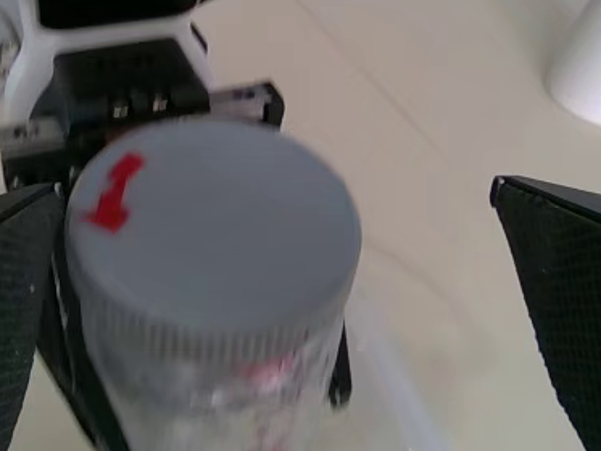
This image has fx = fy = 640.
Input: Not the length, the width: how wide is the ribbed grey lid?
A. 0.4 inches B. 4.0 inches C. 1.8 inches D. 0.9 inches
Output: C.
